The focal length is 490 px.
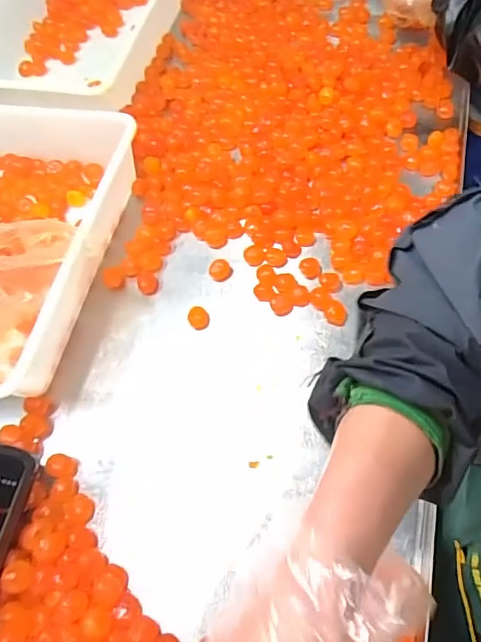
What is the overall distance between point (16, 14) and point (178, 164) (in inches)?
18.57

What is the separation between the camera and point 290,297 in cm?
63.4

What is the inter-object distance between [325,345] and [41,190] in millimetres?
490

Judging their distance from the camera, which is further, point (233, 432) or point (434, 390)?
point (233, 432)

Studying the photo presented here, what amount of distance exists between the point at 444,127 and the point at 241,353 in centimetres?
47.4

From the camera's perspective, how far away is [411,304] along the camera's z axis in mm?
312

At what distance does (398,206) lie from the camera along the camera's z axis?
0.658 metres

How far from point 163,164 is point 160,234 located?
5.41 inches

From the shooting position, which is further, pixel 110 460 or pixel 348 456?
pixel 110 460

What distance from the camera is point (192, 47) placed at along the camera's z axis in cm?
89.6

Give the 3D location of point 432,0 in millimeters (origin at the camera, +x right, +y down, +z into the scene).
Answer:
(280, -466, 671)

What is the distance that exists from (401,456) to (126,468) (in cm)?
39.4

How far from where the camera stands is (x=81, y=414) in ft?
2.037

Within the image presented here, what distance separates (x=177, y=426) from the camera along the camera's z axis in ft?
1.939

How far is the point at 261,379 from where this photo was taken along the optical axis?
599mm

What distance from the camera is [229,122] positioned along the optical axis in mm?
785

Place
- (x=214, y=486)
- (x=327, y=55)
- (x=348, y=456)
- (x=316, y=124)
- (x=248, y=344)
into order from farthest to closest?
(x=327, y=55) → (x=316, y=124) → (x=248, y=344) → (x=214, y=486) → (x=348, y=456)

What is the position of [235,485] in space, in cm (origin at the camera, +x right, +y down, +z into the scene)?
(-0.3, 17.9, 55.1)

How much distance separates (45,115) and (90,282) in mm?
258

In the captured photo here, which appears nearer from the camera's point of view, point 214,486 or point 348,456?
point 348,456

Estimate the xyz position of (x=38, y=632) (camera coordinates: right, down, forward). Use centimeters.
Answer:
(-18.7, 29.4, 50.4)

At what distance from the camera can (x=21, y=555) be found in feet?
1.740

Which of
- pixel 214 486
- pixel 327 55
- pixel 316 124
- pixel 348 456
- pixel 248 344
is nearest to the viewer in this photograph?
pixel 348 456
